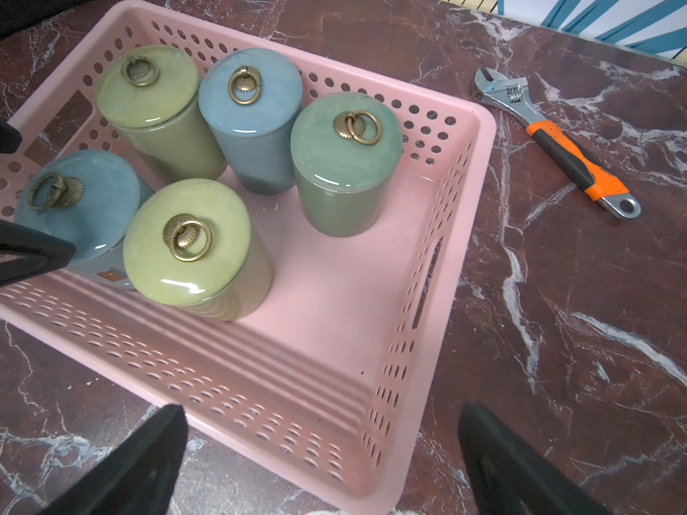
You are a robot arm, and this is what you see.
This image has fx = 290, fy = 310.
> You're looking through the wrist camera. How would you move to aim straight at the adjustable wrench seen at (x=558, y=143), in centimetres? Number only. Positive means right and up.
(+23.4, +5.1)
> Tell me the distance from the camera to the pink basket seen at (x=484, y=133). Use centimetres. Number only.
20.8
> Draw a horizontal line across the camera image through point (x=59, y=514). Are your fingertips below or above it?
above
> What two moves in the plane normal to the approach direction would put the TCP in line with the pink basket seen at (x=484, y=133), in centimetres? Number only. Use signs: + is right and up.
(+11.6, +6.7)
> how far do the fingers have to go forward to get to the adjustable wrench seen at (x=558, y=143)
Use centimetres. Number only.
24.2
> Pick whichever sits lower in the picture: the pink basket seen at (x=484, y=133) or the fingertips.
the fingertips
